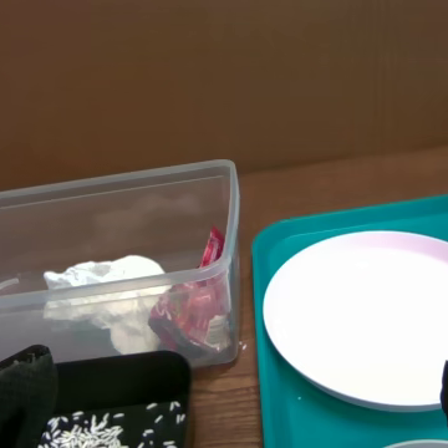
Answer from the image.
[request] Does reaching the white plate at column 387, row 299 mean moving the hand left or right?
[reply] right
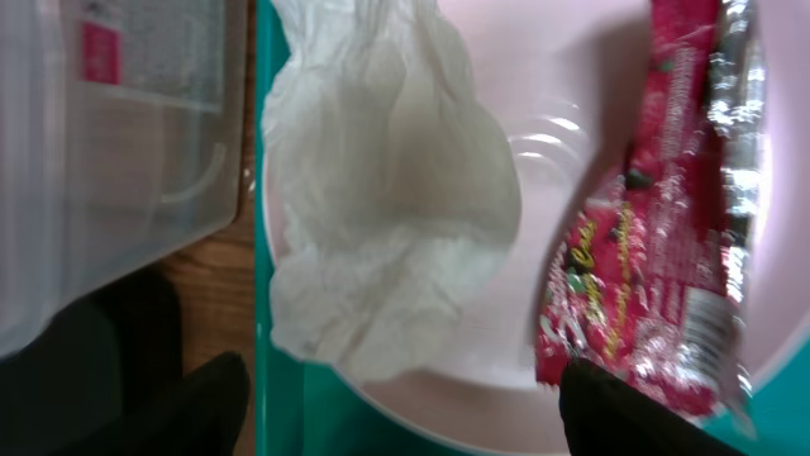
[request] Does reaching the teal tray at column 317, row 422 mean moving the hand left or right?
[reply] left
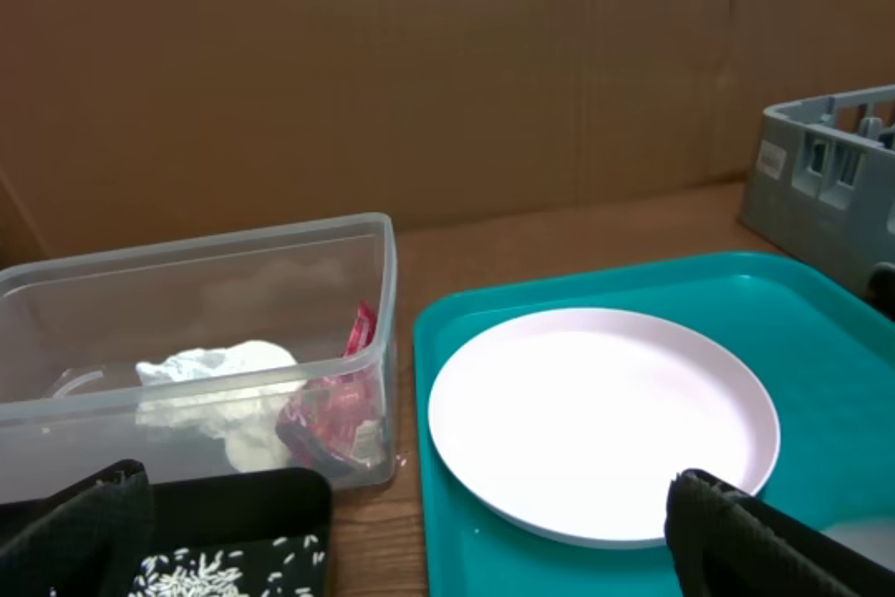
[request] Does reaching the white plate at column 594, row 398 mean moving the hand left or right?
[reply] right
